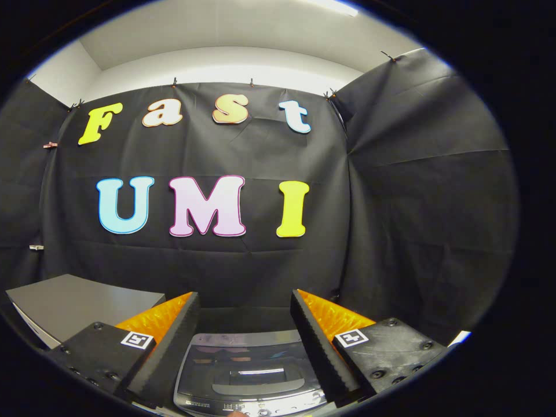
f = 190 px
**distance pixel (x=159, y=107) and pixel (x=293, y=284)
A: 3755 mm
B: 2233 mm
C: 789 mm
D: 1328 mm**
D

**How far back from the lens is pixel (x=295, y=242)?
A: 1724 mm
B: 928 mm**
B

**How far does the camera sit from pixel (x=293, y=284)?
A: 235 mm
B: 459 mm
C: 1745 mm
D: 895 mm**
D

